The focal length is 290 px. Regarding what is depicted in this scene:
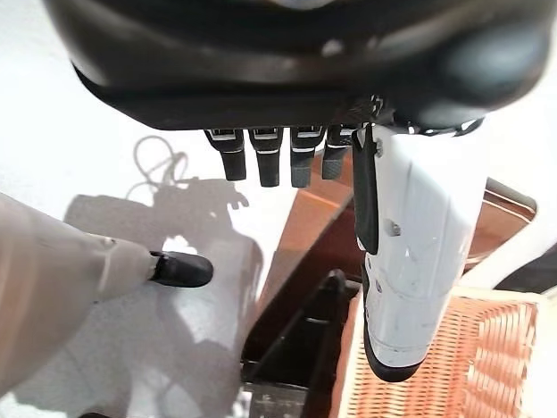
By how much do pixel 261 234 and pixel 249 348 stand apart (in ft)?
0.74

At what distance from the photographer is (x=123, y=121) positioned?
57.5cm

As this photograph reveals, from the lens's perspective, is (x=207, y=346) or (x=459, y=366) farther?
(x=207, y=346)

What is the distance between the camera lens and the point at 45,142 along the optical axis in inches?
20.83

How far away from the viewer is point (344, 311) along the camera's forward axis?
0.32 meters

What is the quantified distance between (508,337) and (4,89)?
86.5 cm

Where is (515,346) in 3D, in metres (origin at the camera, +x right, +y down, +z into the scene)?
(0.266, 0.154, 0.321)

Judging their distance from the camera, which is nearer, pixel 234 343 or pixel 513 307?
pixel 513 307

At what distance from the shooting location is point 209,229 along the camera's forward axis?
0.60m

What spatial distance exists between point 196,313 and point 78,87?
0.49 m

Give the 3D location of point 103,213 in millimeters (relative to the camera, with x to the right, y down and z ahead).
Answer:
(-323, 9, 541)

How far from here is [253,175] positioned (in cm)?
64.3

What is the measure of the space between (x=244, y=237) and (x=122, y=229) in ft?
0.75

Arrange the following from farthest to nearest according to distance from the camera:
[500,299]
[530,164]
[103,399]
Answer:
[530,164]
[103,399]
[500,299]

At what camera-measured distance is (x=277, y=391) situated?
57.6cm

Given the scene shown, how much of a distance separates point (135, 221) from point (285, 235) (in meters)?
0.30

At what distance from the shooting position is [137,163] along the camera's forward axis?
1.871 feet

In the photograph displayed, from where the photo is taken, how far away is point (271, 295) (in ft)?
2.02

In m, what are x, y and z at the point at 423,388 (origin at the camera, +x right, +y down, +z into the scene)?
(0.172, 0.213, 0.343)

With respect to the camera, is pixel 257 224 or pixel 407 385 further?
pixel 257 224

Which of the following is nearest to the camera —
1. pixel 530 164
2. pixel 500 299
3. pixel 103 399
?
pixel 500 299

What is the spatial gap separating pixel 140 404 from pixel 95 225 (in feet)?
1.07

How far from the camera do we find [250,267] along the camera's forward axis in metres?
0.61
